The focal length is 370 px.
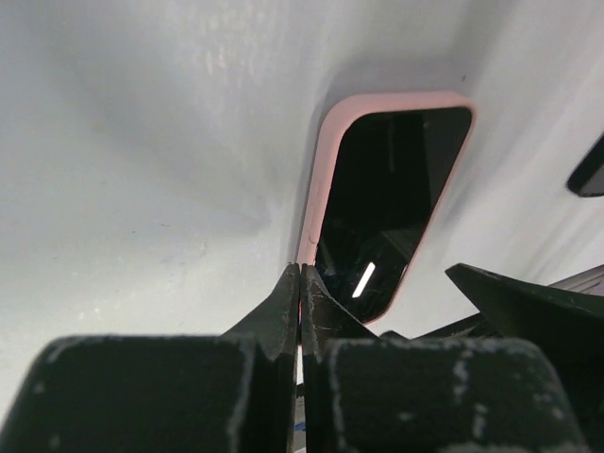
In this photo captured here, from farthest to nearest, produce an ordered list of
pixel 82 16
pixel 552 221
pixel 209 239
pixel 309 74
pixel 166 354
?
pixel 552 221, pixel 209 239, pixel 309 74, pixel 82 16, pixel 166 354

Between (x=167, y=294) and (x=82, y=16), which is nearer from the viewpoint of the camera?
(x=82, y=16)

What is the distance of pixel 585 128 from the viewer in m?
0.242

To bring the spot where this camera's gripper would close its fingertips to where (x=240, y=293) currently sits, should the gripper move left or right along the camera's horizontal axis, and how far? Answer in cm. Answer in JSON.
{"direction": "left", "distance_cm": 2.8}

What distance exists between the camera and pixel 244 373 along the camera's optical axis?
0.109 ft

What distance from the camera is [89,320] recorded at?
138 mm

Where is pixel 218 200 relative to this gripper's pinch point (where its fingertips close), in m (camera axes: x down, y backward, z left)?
(-0.026, 0.016, 0.029)

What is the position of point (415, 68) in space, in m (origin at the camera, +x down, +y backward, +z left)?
(-0.059, -0.139, -0.043)

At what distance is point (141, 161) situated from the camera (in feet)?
0.362

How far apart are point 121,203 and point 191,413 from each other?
0.335ft

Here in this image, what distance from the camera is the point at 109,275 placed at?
5.13 inches

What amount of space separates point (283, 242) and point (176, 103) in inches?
3.10

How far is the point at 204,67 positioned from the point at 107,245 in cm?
6.8

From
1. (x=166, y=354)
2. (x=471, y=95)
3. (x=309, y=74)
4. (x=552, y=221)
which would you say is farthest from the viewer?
(x=552, y=221)

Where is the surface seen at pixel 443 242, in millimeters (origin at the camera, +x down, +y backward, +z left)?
(13, -244, -94)

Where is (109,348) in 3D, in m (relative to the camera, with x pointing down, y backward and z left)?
(0.011, -0.032, 0.017)

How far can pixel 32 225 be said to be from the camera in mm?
106

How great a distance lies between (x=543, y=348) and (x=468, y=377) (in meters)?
0.218

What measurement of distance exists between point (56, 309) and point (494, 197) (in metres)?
0.247

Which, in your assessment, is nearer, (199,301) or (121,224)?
(121,224)

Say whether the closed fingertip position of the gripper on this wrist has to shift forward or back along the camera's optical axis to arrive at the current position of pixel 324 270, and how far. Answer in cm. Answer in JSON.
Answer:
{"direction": "forward", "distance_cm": 2.4}

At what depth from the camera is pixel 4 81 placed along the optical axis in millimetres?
83

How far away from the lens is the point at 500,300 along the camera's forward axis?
20.9cm

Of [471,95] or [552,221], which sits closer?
[471,95]

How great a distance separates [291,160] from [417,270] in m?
0.151

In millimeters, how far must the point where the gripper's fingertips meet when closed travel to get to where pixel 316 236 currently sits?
15

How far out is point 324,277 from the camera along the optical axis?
0.177 meters
